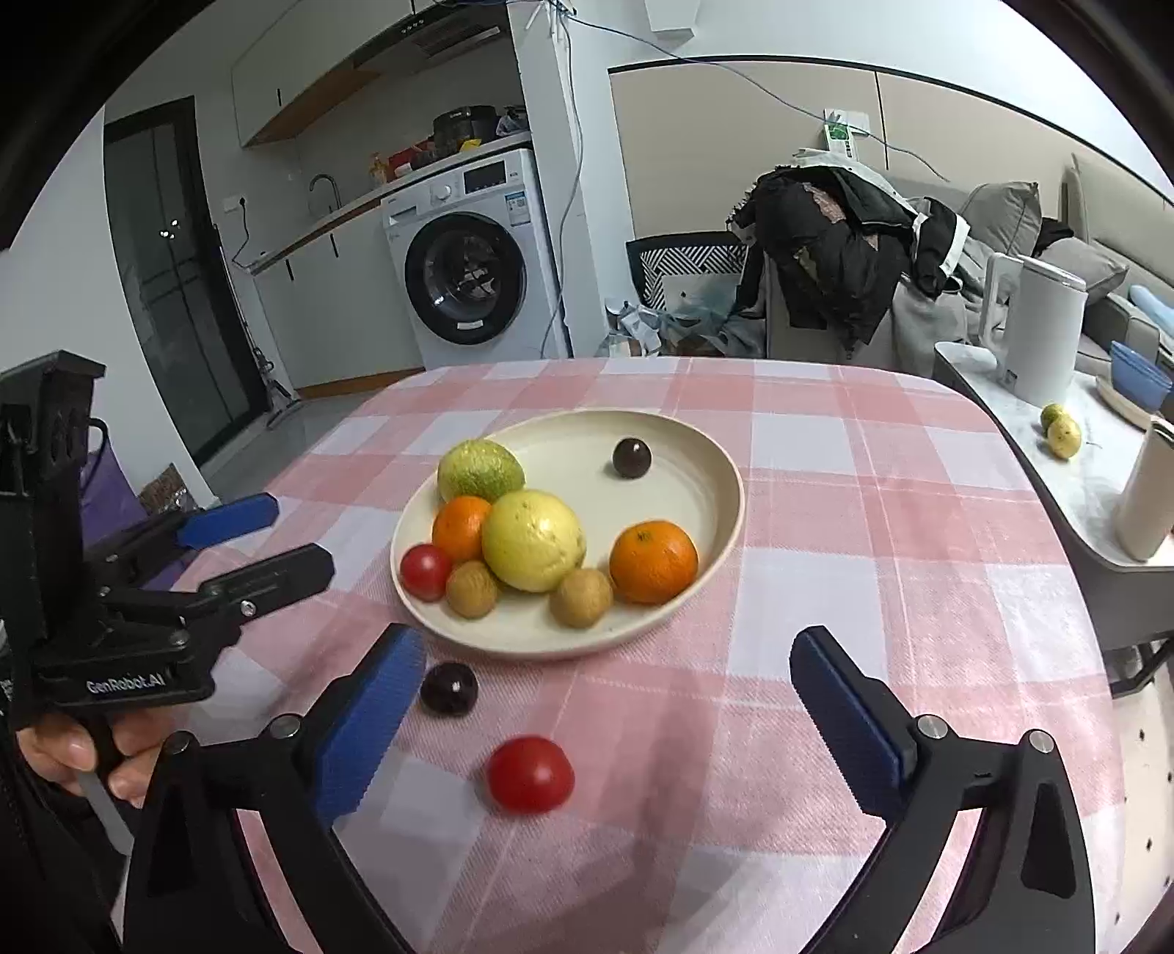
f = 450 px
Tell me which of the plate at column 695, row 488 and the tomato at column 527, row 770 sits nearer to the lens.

tomato

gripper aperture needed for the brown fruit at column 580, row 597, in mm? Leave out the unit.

32

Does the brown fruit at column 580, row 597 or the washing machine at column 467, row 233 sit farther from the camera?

washing machine

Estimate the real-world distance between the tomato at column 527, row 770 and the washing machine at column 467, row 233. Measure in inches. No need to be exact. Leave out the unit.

66

